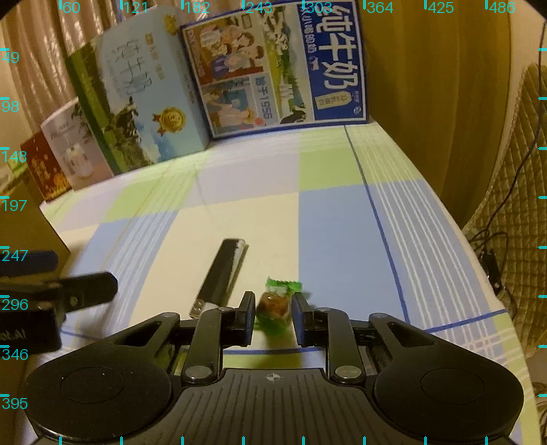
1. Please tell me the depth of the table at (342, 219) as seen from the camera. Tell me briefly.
Roughly 23.7 centimetres from the viewpoint.
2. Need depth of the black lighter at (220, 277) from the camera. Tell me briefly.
Maybe 20.5 centimetres.
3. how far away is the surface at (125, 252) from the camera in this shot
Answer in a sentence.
I'd say 26.5 centimetres.
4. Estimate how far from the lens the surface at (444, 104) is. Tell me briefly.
43.4 centimetres, roughly.
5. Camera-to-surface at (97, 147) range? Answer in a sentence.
I'd say 38.7 centimetres.
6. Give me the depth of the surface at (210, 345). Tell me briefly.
Approximately 7.0 centimetres.
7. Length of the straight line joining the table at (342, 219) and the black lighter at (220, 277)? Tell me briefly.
Around 12.4 centimetres, point to point.
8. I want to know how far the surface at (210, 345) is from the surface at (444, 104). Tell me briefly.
Approximately 65.0 centimetres.
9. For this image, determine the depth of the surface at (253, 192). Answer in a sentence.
The camera is 29.6 centimetres from the surface at (253, 192).
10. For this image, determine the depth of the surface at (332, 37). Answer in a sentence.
The depth is 29.3 centimetres.
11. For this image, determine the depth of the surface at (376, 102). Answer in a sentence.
The depth is 45.0 centimetres.
